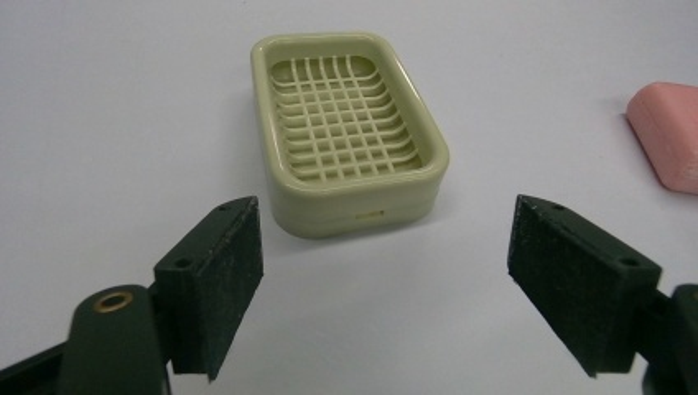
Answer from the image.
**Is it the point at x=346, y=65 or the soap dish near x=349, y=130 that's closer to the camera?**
The soap dish near x=349, y=130 is nearer the lens.

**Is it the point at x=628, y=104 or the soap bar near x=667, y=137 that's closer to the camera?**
The soap bar near x=667, y=137 is nearer the lens.

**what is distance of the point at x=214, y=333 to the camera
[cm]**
Looks like 7.2 centimetres.

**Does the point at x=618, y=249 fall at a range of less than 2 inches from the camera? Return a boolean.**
False

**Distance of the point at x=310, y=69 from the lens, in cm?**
Somewhere near 22.2 centimetres.

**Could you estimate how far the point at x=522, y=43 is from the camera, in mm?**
296 millimetres from the camera.

